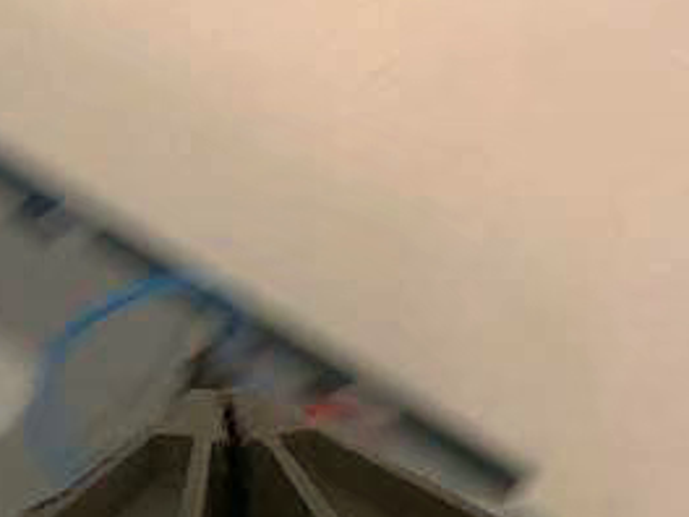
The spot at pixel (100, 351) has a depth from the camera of 30.7 cm.
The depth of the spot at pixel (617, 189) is 43.0 cm.
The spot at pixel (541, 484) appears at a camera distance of 38.7 cm.
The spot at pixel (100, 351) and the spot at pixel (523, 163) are 19.3 cm apart.
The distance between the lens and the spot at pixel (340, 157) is 42.6 cm.
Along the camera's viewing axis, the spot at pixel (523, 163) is 43.1 cm out.
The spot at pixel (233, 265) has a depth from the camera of 40.8 cm.
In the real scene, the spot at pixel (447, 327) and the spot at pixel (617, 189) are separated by 8.4 cm, point to point.
